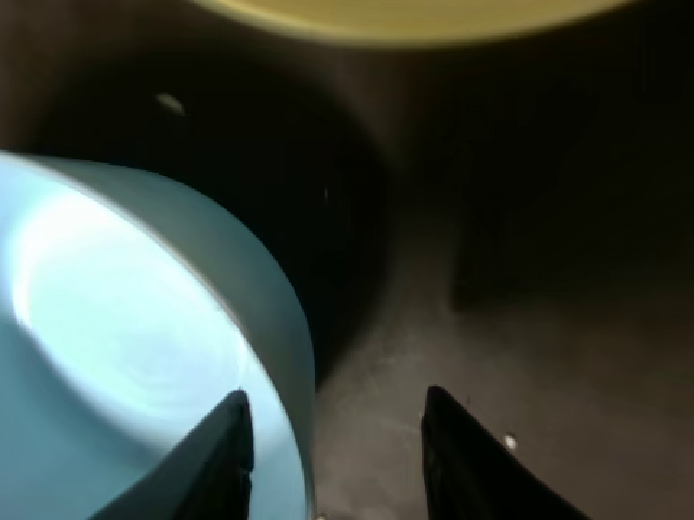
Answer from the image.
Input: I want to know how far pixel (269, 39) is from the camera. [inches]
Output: 4.0 inches.
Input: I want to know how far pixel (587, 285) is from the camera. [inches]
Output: 4.2 inches.
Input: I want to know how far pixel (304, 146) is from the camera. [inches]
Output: 4.3 inches.
